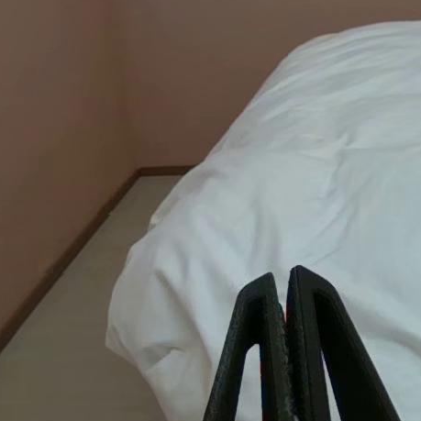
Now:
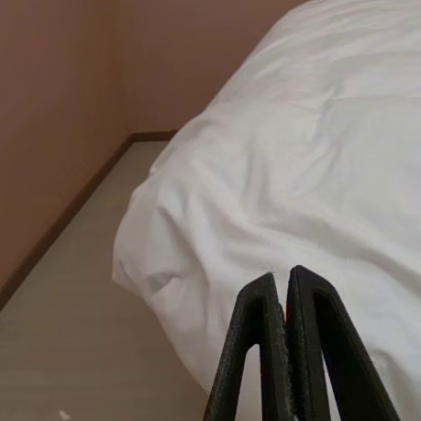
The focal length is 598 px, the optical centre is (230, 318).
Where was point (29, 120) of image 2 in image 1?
[32, 158]
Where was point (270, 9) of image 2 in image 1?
[276, 45]
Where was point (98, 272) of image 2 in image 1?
[100, 314]
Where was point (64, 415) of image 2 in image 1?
out of view
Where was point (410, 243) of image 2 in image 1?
out of view
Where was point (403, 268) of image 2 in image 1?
out of view
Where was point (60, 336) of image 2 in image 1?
[58, 382]
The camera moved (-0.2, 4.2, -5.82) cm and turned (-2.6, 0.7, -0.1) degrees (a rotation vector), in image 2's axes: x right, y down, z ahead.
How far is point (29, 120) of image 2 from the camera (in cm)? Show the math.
Same point in image 1: (32, 158)
Lens distortion: small
With the camera's turn undone = (32, 158) rotated by (2.6, -0.7, 0.1) degrees = (21, 127)
Shift in x = 21 - 29 = -8 px, too small to triangulate
Depth by eye ~ 171.7 cm
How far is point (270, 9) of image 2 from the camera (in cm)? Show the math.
Same point in image 1: (276, 45)
Lens distortion: small
With the camera's turn undone = (276, 45) rotated by (2.6, -0.7, 0.1) degrees = (270, 12)
Shift in y = 12 - 9 = 3 px, too small to triangulate
Depth by eye ~ 216.7 cm
